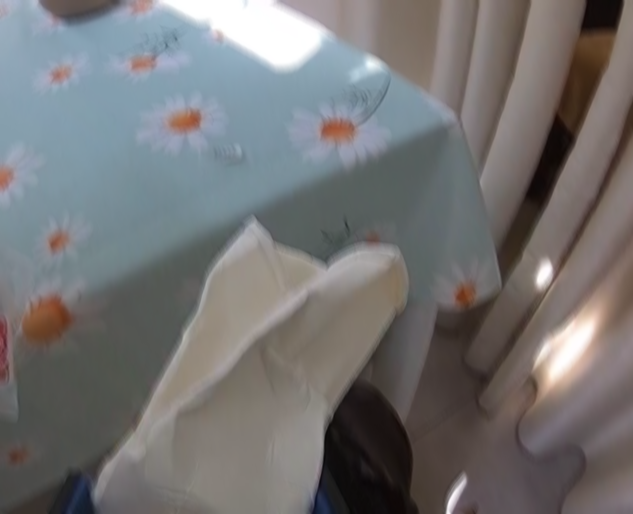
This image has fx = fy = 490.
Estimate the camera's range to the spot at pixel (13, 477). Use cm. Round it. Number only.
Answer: 28
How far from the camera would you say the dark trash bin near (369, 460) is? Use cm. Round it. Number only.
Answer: 45
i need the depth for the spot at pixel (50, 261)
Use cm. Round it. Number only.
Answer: 24
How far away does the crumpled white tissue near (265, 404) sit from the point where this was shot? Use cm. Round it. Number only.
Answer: 11
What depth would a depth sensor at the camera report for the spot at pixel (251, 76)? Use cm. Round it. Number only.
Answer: 34
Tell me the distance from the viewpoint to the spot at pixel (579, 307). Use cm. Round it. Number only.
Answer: 65
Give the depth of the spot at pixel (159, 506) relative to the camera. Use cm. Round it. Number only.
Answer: 8
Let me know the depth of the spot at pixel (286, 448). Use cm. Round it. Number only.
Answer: 10
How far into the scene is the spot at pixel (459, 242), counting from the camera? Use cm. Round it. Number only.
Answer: 38
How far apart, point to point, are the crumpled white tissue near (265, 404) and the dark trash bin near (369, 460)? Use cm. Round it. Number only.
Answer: 39
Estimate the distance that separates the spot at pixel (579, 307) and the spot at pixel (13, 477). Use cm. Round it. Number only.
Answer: 72
